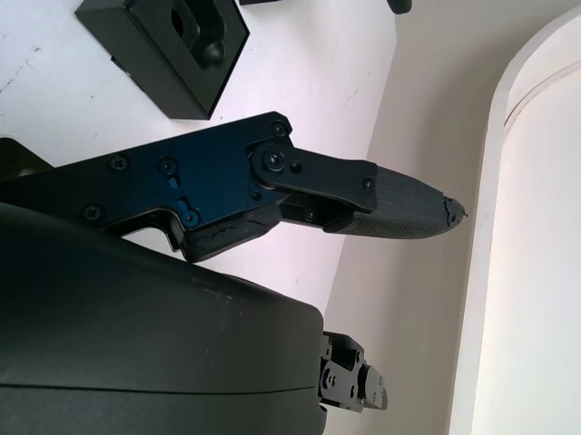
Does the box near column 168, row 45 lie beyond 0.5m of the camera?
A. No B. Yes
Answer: A
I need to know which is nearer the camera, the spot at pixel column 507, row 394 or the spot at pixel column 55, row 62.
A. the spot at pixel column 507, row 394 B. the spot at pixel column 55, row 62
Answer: B
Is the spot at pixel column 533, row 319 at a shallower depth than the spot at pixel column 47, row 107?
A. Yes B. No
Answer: B
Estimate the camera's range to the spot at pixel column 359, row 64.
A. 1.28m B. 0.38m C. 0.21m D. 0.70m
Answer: D
